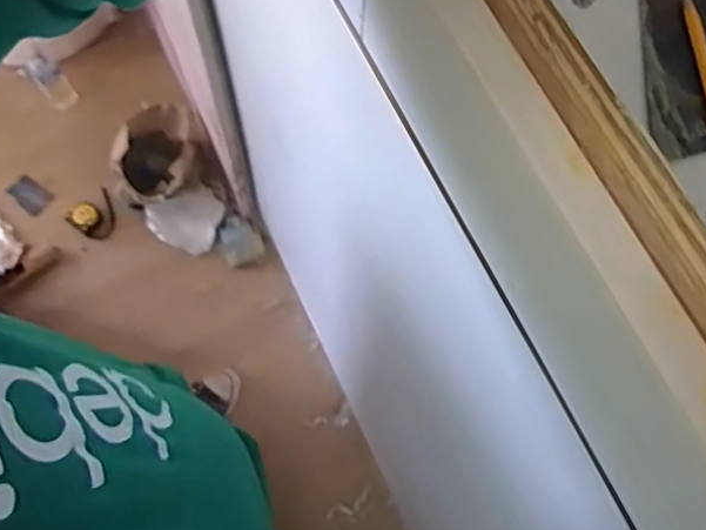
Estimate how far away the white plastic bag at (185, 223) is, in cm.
165.5
